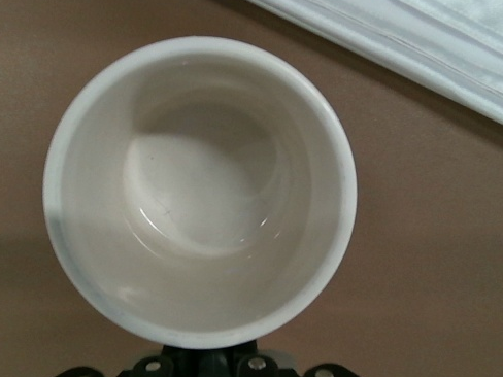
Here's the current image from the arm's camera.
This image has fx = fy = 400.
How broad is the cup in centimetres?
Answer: 10 centimetres
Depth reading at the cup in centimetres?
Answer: 20 centimetres
